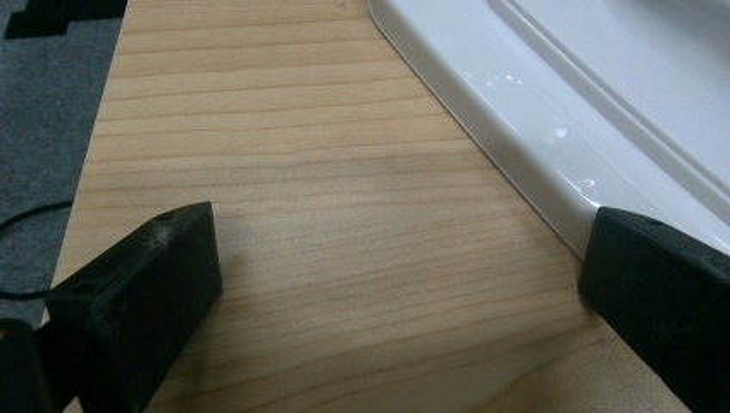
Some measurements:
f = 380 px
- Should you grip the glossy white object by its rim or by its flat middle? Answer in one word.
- Rim
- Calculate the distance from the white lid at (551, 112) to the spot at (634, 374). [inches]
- 2.9 in
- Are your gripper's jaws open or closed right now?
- Your jaws are open, with a wide gap between them.
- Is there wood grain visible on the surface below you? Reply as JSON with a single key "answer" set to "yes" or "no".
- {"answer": "yes"}
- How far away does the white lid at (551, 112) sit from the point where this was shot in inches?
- 4.4 in
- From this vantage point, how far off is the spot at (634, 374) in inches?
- 3.5 in
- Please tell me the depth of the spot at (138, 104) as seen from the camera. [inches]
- 4.8 in
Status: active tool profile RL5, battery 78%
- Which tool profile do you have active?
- Tool profile RL5
